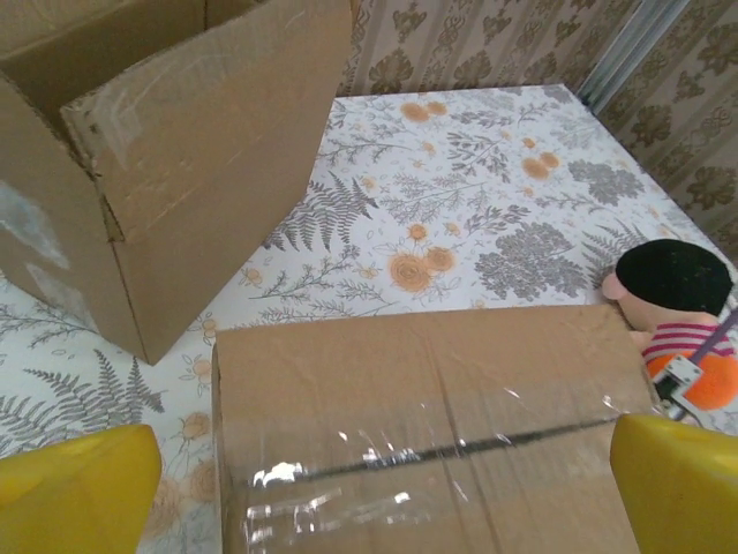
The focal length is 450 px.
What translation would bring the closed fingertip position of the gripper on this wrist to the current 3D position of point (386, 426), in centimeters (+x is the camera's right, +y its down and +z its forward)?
(0.4, 3.0, 10.0)

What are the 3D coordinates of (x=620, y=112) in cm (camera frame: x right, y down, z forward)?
(43.9, -29.3, 78.9)

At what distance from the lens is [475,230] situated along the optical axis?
1.697ft

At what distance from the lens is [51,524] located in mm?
66

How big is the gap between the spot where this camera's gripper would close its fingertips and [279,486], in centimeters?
9.5

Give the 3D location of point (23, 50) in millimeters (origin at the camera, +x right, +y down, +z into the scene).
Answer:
(-201, -131, 257)

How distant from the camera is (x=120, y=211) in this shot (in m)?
0.20

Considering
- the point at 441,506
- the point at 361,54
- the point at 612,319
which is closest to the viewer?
the point at 441,506

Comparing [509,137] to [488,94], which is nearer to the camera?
[509,137]

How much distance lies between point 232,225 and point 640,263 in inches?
16.17

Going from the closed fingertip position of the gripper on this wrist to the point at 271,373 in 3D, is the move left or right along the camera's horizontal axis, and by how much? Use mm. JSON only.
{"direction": "left", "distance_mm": 45}

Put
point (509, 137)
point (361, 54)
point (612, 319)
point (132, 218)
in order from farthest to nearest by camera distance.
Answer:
1. point (509, 137)
2. point (361, 54)
3. point (612, 319)
4. point (132, 218)

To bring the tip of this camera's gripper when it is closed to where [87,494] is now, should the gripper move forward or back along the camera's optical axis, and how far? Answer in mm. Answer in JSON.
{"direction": "back", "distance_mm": 20}

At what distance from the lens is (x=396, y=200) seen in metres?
0.51

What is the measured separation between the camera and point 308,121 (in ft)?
1.13

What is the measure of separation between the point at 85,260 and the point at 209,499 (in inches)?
7.00

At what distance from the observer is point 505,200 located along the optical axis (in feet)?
1.84

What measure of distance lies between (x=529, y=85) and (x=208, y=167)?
66.6 cm

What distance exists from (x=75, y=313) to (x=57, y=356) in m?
0.04

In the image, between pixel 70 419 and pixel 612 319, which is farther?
pixel 70 419

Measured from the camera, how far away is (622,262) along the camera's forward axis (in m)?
0.49

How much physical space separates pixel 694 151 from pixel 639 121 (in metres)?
0.11

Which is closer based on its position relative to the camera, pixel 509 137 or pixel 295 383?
pixel 295 383

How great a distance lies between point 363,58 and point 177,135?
0.43m

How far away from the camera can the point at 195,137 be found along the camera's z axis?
0.22 meters

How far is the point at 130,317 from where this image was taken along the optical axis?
27.5 centimetres

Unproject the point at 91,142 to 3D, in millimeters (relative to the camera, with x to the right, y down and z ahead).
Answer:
(-107, -51, 169)
